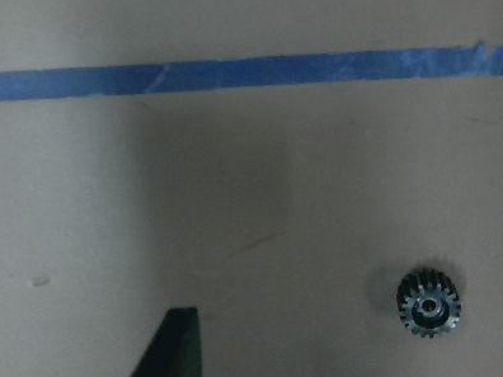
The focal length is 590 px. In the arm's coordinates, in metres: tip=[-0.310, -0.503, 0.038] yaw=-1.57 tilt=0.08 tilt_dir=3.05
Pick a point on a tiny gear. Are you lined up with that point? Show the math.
Tiny gear: pixel (429, 304)
Where the gripper would land: (366, 238)
Offset right in the image ≈ 0.022 m
Offset up in the image ≈ -0.023 m
Image right, in the arm's axes = (cos(yaw), sin(yaw)) = (cos(-1.57), sin(-1.57)) = (0.001, -1.000)
Image up, in the arm's axes = (-sin(yaw), cos(yaw)) = (1.000, 0.001)
Move = offset right * image right + offset up * image up = 0.022 * (0.001, -1.000) + (-0.023) * (1.000, 0.001) = (-0.023, -0.022) m
Goal = tip + move = (-0.310, -0.503) + (-0.023, -0.022) = (-0.333, -0.525) m
Distance to move = sqrt((-0.023)^2 + (-0.022)^2) = 0.032 m
Lined up (within 0.02 m)? 0.032 >= 0.02, so no
